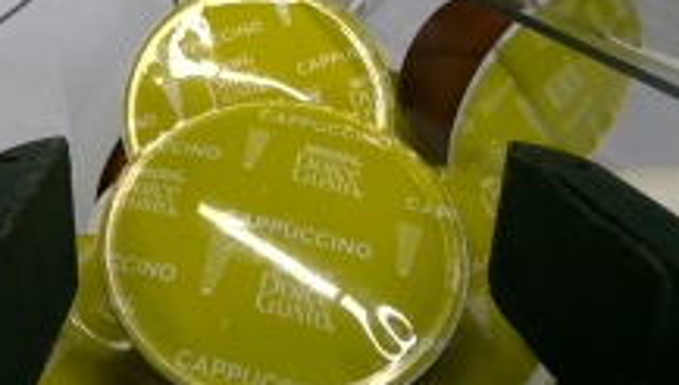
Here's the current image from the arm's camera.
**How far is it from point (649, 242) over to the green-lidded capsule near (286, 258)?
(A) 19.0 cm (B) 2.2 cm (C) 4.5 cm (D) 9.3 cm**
C

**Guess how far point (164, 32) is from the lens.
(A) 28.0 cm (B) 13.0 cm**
B

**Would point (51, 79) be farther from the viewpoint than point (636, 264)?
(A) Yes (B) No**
A

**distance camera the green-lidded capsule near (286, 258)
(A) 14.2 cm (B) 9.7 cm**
B

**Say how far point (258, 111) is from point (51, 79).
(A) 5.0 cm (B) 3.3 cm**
A

